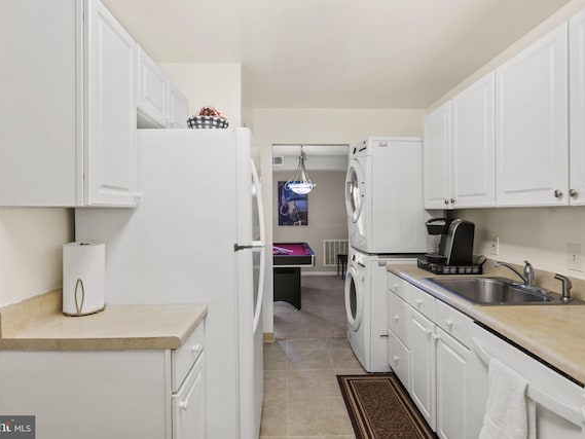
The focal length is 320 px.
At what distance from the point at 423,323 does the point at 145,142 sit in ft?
6.37

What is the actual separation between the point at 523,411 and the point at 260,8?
7.48 ft

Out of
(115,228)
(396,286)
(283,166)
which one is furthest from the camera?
(283,166)

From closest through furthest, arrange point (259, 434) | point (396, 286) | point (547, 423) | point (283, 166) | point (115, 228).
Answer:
point (547, 423) < point (115, 228) < point (259, 434) < point (396, 286) < point (283, 166)

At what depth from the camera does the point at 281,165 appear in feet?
22.0

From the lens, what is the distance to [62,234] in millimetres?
1574

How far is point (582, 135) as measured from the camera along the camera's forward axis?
1.31m

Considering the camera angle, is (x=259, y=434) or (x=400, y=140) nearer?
(x=259, y=434)

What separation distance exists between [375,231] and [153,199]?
73.0 inches

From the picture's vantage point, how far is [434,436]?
1987 millimetres

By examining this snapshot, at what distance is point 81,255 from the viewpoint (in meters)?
1.44

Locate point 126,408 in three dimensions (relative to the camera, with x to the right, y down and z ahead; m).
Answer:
(-0.61, 0.70, 1.20)

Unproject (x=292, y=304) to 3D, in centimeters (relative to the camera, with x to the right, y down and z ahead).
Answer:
(0, 125, 475)

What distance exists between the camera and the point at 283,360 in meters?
3.10

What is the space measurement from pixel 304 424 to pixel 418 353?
0.89 metres

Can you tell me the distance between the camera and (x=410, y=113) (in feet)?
12.3

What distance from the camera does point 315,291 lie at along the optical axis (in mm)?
5925

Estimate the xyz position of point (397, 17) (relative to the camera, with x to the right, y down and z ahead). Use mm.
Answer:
(646, -1240, 1986)

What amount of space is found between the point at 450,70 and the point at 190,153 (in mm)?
2396

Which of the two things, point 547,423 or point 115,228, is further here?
point 115,228

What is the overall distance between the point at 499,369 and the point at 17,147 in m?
1.99

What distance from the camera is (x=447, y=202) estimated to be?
2391 mm

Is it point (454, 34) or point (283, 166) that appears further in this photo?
point (283, 166)
